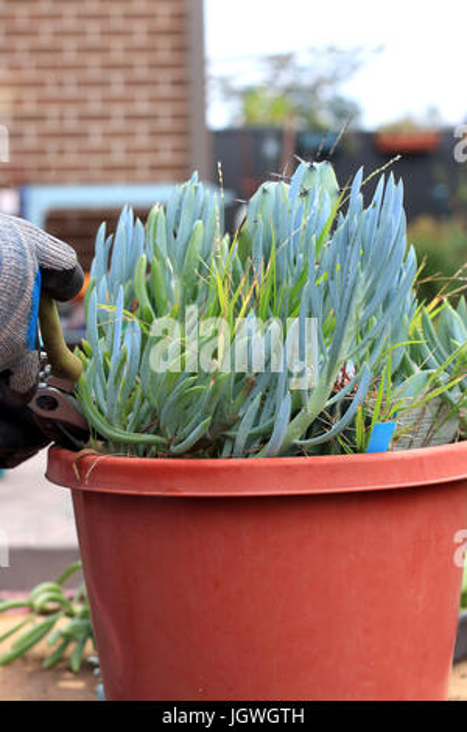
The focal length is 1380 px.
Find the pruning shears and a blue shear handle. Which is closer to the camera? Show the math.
Pruning shears: at (58, 385), depth ≈ 100.4 cm
Blue shear handle: at (33, 315), depth ≈ 90.9 cm
Compare the depths: 90.9 < 100.4
Answer: blue shear handle
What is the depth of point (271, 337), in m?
0.93
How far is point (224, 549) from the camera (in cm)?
93.0
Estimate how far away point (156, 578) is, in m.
0.95
